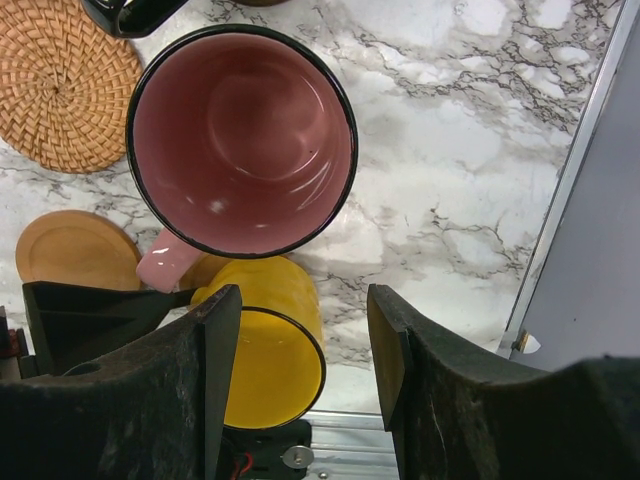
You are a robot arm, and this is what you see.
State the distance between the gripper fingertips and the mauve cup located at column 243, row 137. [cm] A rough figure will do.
14
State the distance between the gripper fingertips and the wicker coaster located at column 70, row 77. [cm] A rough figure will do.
21
